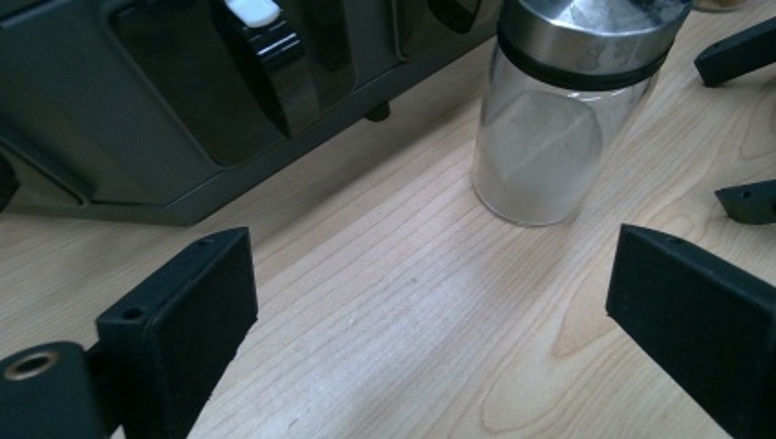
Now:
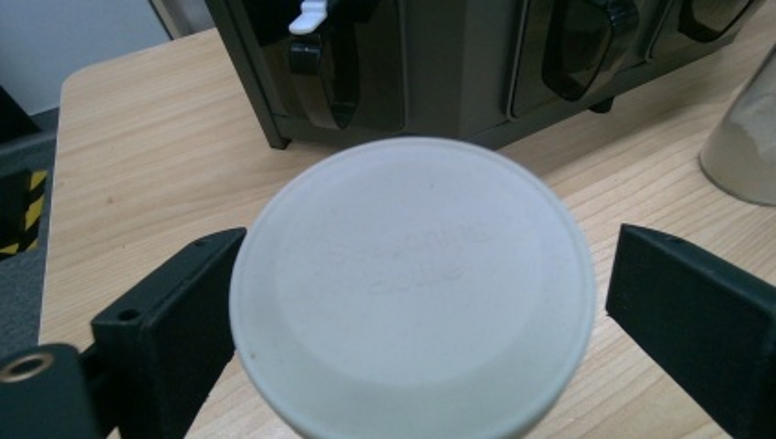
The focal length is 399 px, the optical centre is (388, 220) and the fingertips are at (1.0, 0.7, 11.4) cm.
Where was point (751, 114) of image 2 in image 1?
[504, 124]
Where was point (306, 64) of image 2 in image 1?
out of view
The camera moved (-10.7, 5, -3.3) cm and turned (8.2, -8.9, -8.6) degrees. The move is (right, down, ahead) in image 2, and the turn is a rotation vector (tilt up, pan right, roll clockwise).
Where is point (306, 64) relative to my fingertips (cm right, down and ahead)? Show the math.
In image 1: out of view, so can't triangulate
Depth by eye ≈ 18.7 cm
Right of the camera = (x - centre x) × depth / focal length = (306 - 388) × 18.7 / 399 = -3.8 cm
Down from the camera = (y - centre y) × depth / focal length = (64 - 220) × 18.7 / 399 = -7.3 cm
Offset = (right, down, depth) - fingertips = (-3.8, -7.3, 18.7) - (1.0, 0.7, 11.4) = (-4.8, -8.0, 7.3) cm
Between the fingers? no
